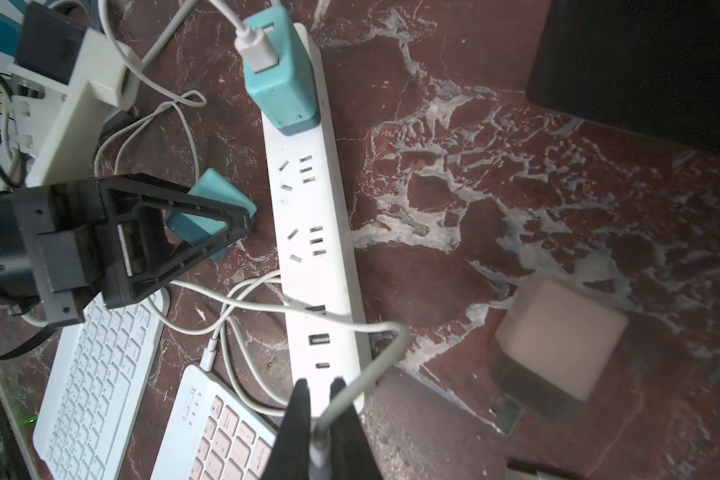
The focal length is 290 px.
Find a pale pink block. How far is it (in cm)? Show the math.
Pixel: (556, 340)
Edges: (521, 405), (581, 292)
Size in pixels = √((581 − 521)² + (405 − 292)²) = 128 px
Physical size ≈ 4.4 cm
Depth = focal length × physical size ÷ size in pixels = 290 × 4.4 ÷ 128 = 10.0 cm
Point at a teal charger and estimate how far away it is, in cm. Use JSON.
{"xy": [281, 90], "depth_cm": 13.6}
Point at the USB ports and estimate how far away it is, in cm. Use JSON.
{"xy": [319, 339], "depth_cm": 15.9}
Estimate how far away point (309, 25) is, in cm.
21.4
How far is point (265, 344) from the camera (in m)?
0.208
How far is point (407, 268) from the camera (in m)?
0.167
